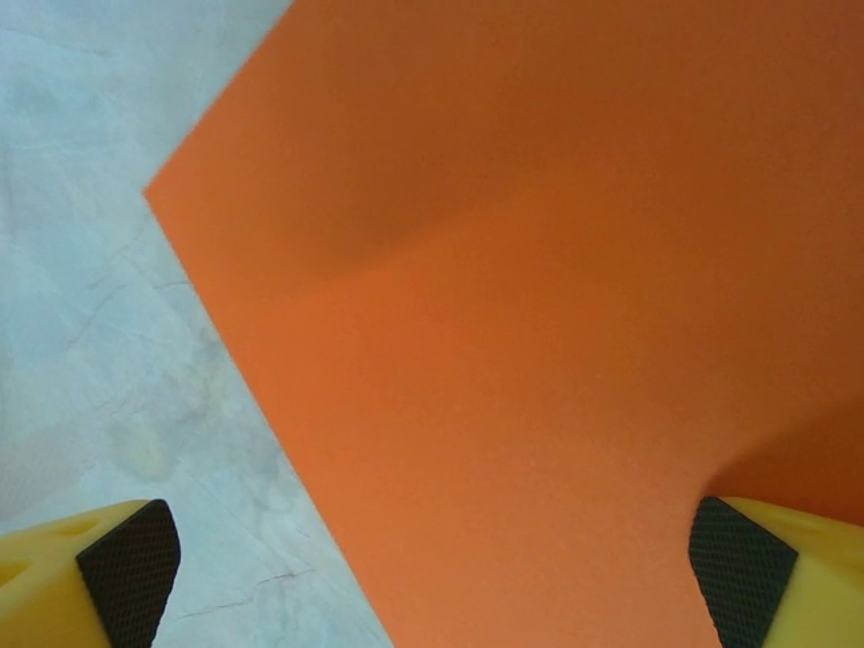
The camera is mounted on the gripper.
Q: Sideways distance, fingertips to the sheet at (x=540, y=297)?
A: 1.9 centimetres to the right, more or less.
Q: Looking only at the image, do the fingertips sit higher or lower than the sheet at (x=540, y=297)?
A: In the image, the fingertips appear lower than the sheet at (x=540, y=297).
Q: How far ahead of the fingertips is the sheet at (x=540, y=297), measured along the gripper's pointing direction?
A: Around 2.0 centimetres forward.
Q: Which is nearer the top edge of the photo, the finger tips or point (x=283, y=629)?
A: The finger tips are nearer the top of the photo than point (x=283, y=629).
